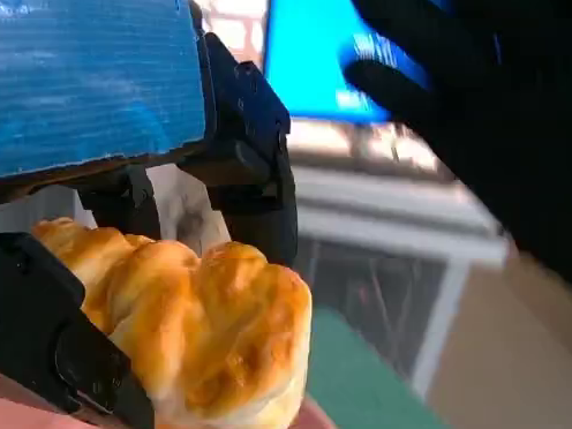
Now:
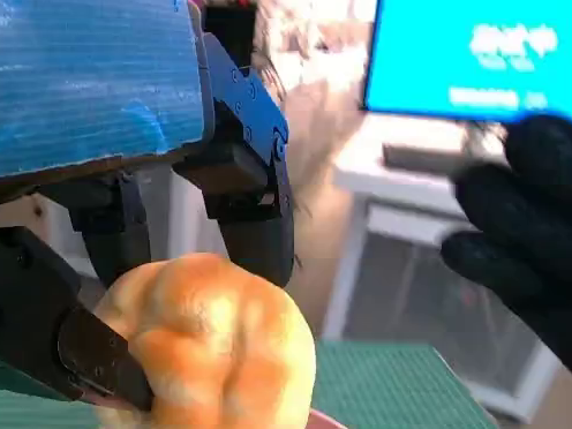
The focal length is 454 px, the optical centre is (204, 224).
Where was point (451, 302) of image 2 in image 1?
[351, 295]
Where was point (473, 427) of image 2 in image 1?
[374, 373]
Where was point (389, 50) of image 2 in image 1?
[282, 56]
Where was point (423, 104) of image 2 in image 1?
[315, 107]
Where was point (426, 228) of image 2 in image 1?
[324, 221]
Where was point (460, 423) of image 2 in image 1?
[363, 372]
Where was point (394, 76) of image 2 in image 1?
[288, 81]
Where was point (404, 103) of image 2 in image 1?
[298, 106]
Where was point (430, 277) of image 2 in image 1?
[331, 272]
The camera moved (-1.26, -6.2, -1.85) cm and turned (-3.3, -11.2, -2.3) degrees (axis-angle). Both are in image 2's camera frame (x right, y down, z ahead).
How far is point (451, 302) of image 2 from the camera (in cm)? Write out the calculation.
Match in image 1: (351, 295)
Lens distortion: small
Without the rotation = (351, 295) rotated by (3.3, 11.2, 2.3) degrees = (453, 282)
Disparity in y = 282 - 302 = -20 px
Pixels from centre = 282 - 224 = 58 px
Depth = (focal length × move down - pixels from centre × move ahead) / disparity = (454 × (-6.2) - 58 × (-1.85)) / (-20) = (-2814.8 - (-107.3)) / (-20) = -2707.5 / (-20) = 135.4 cm
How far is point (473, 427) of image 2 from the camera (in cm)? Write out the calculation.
Match in image 1: (374, 373)
Lens distortion: small
Without the rotation = (374, 373) rotated by (3.3, 11.2, 2.3) degrees = (474, 367)
Disparity in y = 367 - 427 = -60 px
Pixels from centre = 367 - 224 = 143 px
Depth = (focal length × move down - pixels from centre × move ahead) / disparity = (454 × (-6.2) - 143 × (-1.85)) / (-60) = (-2814.8 - (-264.55)) / (-60) = -2550.25 / (-60) = 42.5 cm
